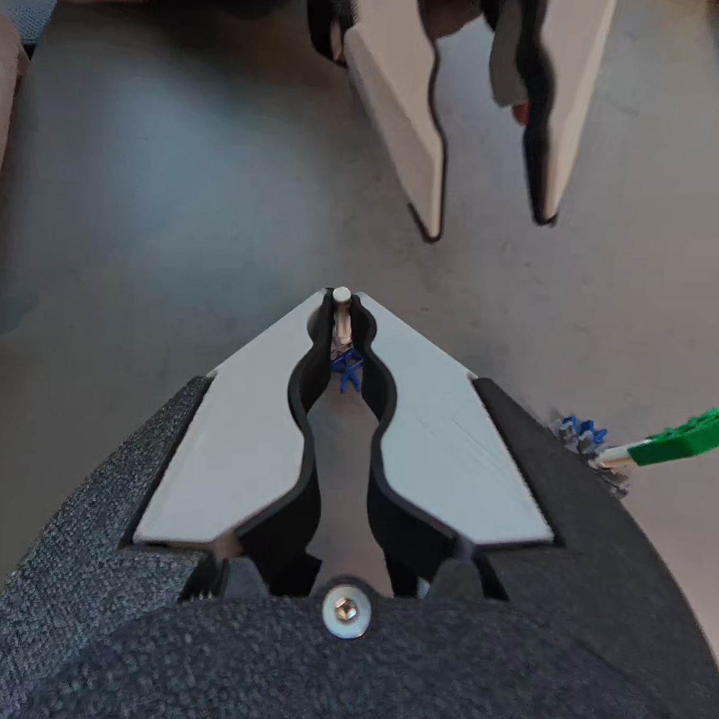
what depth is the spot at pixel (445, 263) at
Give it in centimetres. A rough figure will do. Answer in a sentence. Measured from the camera, the spot at pixel (445, 263) is 20 cm away.
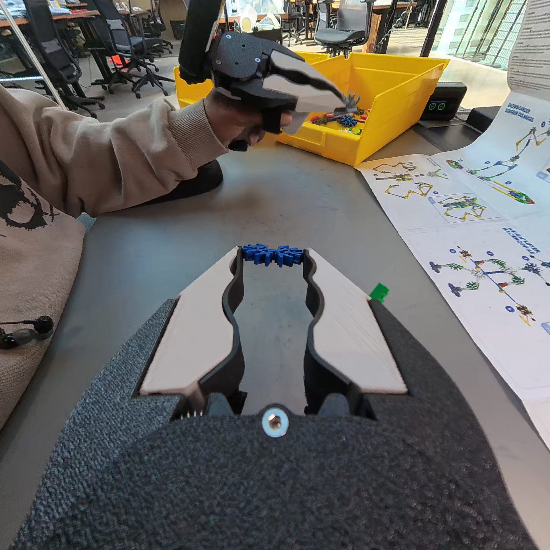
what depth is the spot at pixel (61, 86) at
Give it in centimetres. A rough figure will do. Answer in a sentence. Measured from the camera, the spot at pixel (61, 86) is 262 cm away.
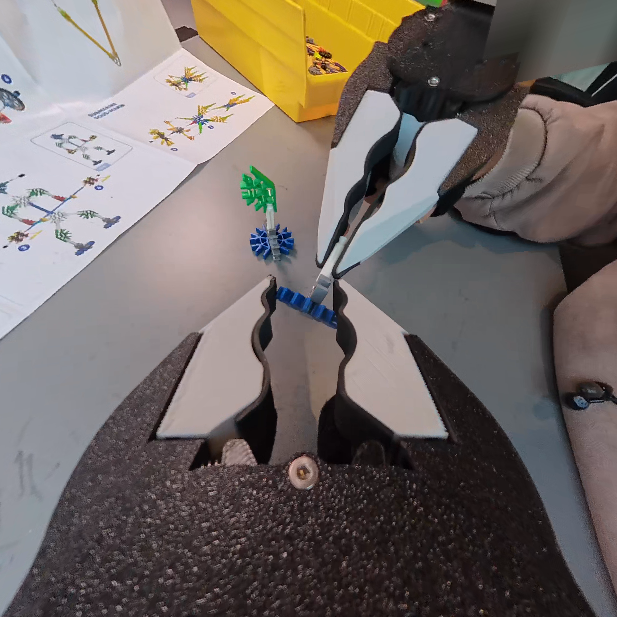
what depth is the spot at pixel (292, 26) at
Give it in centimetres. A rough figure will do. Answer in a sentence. Measured from the camera, the spot at pixel (292, 26) is 26 cm away.
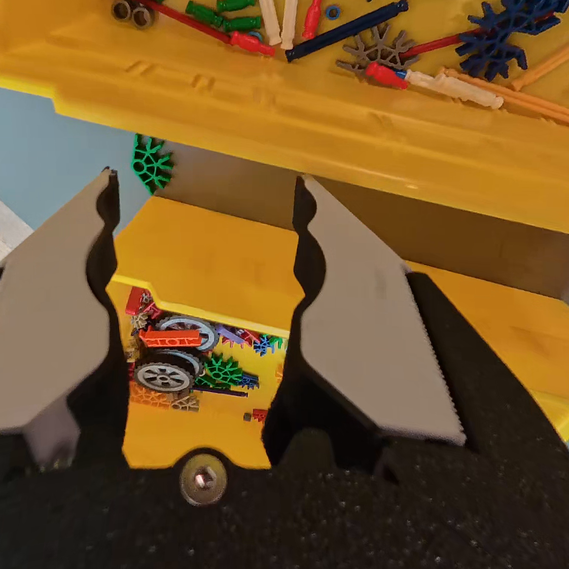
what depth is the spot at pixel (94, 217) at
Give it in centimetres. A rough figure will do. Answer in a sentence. Measured from the camera, the spot at pixel (94, 217) is 10 cm away.
